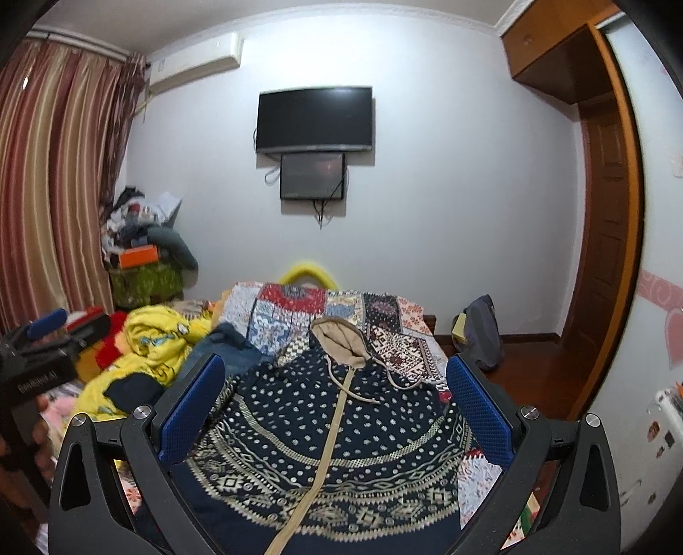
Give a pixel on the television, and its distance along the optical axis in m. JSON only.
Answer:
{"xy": [314, 119], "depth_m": 1.371}

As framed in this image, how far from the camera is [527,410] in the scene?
2.60 inches

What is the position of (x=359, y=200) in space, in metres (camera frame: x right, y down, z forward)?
(0.167, -0.507, 1.555)

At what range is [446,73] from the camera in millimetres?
1226

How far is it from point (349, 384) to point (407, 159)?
141.3 centimetres

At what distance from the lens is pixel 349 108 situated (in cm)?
133.2

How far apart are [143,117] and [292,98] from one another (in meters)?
1.407

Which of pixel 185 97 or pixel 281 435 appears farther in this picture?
pixel 185 97

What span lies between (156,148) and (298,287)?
177.6cm

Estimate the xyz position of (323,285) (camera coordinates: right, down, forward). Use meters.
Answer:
(-0.057, 0.016, 1.697)

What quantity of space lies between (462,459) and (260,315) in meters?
0.699

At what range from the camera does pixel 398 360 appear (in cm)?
71.7

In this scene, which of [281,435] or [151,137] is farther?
[151,137]

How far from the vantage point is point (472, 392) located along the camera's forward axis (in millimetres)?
90

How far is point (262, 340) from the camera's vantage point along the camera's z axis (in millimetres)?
785

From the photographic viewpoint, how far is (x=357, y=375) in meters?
0.533

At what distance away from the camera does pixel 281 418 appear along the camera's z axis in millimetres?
427

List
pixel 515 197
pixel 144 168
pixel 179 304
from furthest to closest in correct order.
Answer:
1. pixel 144 168
2. pixel 515 197
3. pixel 179 304
